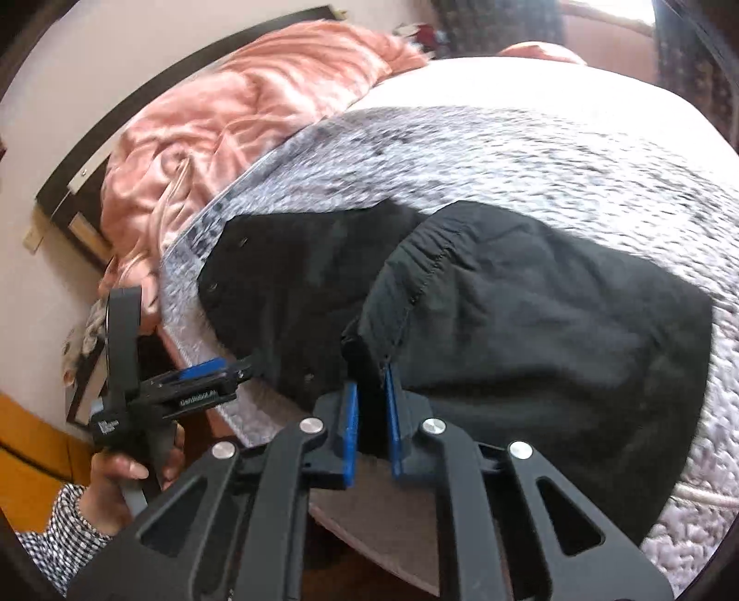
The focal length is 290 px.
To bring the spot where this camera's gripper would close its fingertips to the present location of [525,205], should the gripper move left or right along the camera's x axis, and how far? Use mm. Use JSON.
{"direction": "right", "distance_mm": 197}

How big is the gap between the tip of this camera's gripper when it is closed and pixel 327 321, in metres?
0.165

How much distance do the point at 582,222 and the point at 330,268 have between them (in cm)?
31.6

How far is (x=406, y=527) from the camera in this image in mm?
188

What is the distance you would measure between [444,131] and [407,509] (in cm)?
59.7

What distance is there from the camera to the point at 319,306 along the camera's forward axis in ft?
0.982

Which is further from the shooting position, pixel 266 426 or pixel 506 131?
pixel 506 131

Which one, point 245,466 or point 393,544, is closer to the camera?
point 245,466

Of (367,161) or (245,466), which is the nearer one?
(245,466)

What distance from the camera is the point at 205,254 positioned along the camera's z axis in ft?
1.766

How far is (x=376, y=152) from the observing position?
498 millimetres

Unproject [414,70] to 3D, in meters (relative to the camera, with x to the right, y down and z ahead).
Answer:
(0.184, -1.006, 0.906)

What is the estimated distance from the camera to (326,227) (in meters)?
0.357

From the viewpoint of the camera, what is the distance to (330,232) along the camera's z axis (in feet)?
1.132

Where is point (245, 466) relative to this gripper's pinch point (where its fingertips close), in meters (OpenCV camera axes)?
(-0.038, 0.011, -0.062)

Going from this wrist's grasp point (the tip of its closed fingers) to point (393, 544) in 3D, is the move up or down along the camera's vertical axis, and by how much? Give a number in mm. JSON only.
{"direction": "down", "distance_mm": 174}

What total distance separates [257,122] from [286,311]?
52.7cm

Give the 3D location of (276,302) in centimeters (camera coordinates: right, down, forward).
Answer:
(-11.2, -0.2, 32.5)

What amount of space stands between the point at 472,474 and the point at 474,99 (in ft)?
2.577

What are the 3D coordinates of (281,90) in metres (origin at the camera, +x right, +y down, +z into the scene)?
(-0.237, -0.566, 0.569)

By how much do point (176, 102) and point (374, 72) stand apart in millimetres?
724

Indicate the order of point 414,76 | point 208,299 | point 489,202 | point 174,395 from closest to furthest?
point 174,395
point 489,202
point 208,299
point 414,76

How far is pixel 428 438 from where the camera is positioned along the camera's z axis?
7.8 cm

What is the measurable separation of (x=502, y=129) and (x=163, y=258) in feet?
2.357

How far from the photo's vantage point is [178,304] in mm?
481

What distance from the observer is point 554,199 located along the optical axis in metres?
0.301

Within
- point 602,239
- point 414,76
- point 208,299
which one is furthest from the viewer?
point 414,76
